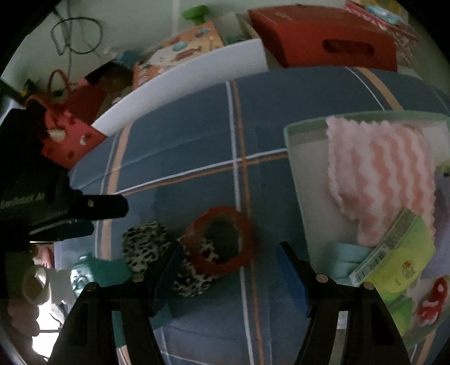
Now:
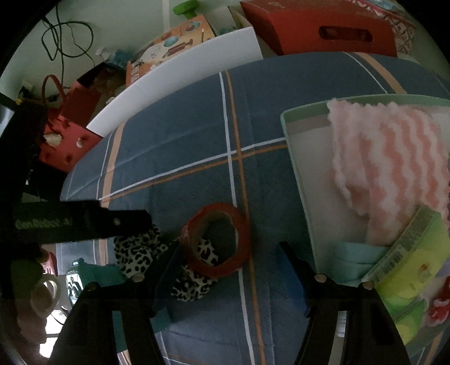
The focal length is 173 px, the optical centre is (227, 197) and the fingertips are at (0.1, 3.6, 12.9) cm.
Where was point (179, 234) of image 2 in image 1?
[183, 233]
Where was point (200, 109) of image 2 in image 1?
[207, 116]
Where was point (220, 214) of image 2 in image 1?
[224, 216]
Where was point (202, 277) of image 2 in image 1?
[203, 274]
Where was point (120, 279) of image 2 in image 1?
[125, 273]
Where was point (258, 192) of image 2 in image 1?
[260, 197]
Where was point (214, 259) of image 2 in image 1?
[214, 257]
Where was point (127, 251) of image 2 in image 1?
[134, 247]
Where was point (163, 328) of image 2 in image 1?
[164, 324]
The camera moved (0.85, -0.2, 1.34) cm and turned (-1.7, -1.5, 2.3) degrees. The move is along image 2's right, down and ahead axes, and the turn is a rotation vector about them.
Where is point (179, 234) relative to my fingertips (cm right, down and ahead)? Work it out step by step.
In image 1: (183, 233)
Lens distortion: too large to triangulate
Depth ≈ 15.8 cm
Right of the camera ≈ -4.6 cm
Down from the camera ≈ 3.5 cm
Offset = (right, down, depth) - fingertips = (-4.6, 3.5, 15.8) - (0.1, 3.6, 12.9) = (-4.7, -0.1, 2.9) cm
Between the fingers? no
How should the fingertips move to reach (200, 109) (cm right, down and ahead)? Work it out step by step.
In image 1: (207, 116)
Lens distortion: too large to triangulate
Depth ≈ 19.1 cm
Right of the camera ≈ -3.3 cm
Down from the camera ≈ -10.9 cm
Offset = (right, down, depth) - fingertips = (-3.3, -10.9, 19.1) - (0.1, 3.6, 12.9) = (-3.4, -14.5, 6.2) cm
Between the fingers? no
